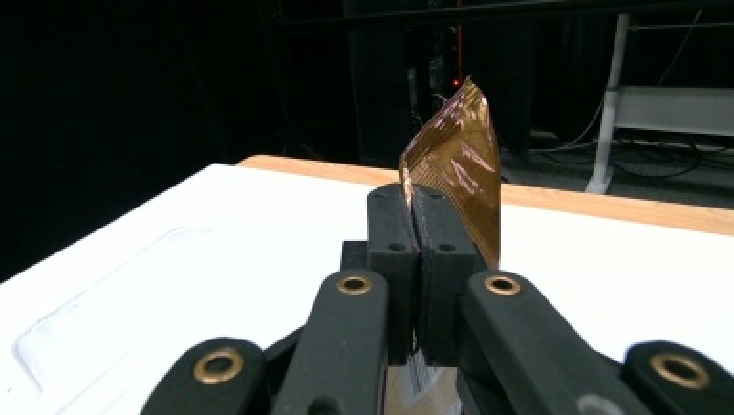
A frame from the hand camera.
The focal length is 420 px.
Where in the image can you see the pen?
Not found.
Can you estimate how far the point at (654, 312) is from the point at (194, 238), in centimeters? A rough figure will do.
32 cm.
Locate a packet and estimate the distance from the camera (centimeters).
(461, 161), 12 cm
